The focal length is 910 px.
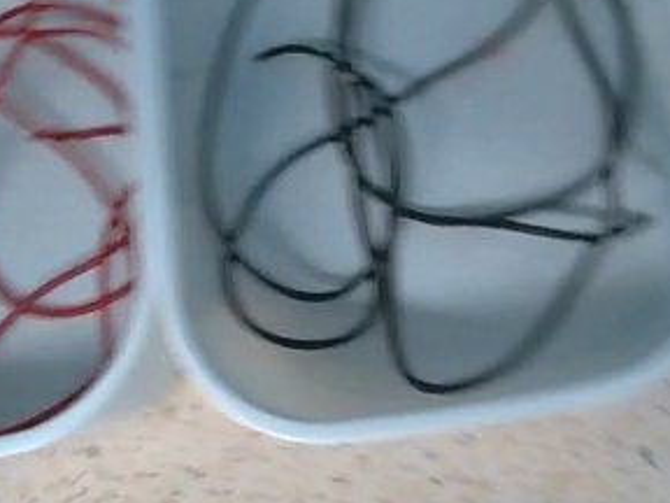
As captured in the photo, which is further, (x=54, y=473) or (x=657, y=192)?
(x=54, y=473)

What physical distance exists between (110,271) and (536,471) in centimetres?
16.7

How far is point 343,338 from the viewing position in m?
0.296

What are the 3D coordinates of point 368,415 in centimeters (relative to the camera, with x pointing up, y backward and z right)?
(-4.4, -24.6, 0.9)

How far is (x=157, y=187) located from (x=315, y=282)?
0.070 m

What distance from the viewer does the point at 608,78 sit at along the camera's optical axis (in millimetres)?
310

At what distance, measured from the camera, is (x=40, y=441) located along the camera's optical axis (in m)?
0.264

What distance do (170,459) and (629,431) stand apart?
6.06 inches

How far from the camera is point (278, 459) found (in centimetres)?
31.1

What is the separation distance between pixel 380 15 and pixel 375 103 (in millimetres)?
37

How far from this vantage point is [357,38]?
338 mm

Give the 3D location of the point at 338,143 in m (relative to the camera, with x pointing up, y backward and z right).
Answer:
(0.039, -0.328, 0.001)

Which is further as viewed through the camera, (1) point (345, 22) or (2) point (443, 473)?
(1) point (345, 22)

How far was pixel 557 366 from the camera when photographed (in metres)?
0.284

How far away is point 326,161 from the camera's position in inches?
12.90

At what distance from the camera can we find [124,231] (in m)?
0.342

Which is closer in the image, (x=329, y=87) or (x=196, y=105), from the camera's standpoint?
(x=196, y=105)
